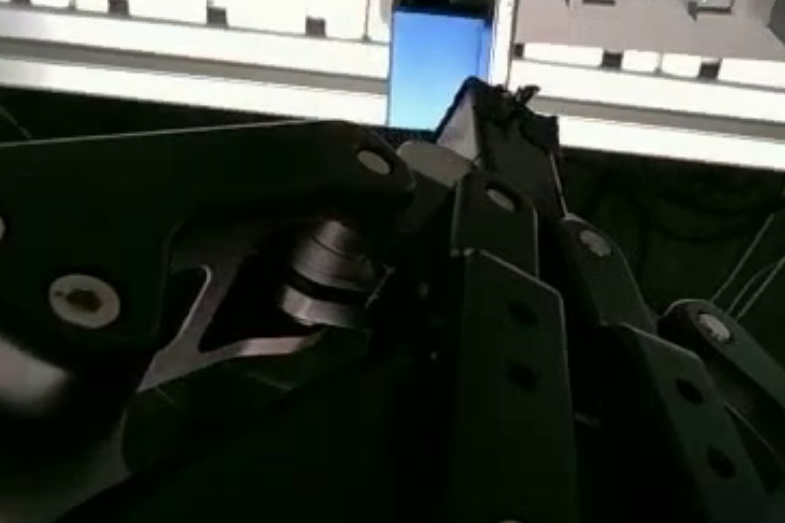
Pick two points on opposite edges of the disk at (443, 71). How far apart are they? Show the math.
True size ≈ 2.0 cm
Endpoints: (390, 66), (484, 75)
Size in the image = √((484 − 390)² + (75 − 66)²) = 94 px
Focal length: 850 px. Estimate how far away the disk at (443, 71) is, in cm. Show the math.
Depth = focal length × true size ÷ size in the image = 850 × 2.0 ÷ 94 = 18.1 cm
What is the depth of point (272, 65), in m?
0.347
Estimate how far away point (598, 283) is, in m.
0.118
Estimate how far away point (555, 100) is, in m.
0.352
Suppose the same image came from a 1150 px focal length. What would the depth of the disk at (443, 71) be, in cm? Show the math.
Depth = focal length × true size ÷ size in the image = 1150 × 2.0 ÷ 94 = 24.5 cm
